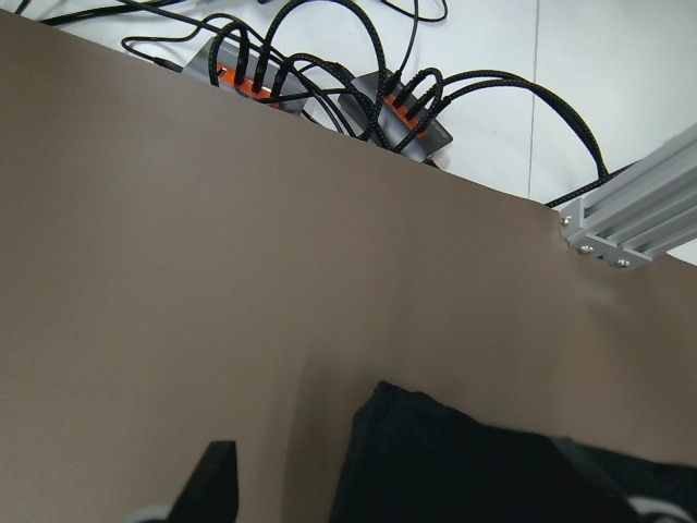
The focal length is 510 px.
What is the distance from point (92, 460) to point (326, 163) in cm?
22.3

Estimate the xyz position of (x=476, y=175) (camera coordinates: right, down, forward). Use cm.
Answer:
(12.4, -8.6, 49.5)

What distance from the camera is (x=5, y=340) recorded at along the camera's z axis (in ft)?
0.804

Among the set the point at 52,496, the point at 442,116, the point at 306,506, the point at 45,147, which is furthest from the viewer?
the point at 442,116

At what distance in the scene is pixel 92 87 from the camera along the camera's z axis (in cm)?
31.4

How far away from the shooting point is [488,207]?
1.263 feet

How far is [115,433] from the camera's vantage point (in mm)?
243

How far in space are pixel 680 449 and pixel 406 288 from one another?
0.714 ft

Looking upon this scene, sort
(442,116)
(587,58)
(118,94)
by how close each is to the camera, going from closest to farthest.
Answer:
(118,94)
(442,116)
(587,58)

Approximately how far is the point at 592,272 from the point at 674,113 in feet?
1.303

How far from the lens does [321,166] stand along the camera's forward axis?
34.9 centimetres

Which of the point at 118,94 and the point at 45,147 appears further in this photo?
the point at 118,94

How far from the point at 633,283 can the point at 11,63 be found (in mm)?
460

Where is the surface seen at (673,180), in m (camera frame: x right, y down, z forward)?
(0.201, -0.052, 0.312)

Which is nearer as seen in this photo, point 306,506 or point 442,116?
point 306,506

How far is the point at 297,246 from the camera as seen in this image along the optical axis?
0.319m

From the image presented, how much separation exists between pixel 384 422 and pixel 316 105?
0.267 meters

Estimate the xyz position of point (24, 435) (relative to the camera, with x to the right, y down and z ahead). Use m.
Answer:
(-0.149, 0.079, 0.231)

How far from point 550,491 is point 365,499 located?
150 mm

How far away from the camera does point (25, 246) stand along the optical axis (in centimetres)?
26.6

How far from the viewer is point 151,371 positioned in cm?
26.1

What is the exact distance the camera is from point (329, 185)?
0.345 meters

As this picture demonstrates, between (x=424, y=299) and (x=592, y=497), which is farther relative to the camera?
(x=424, y=299)
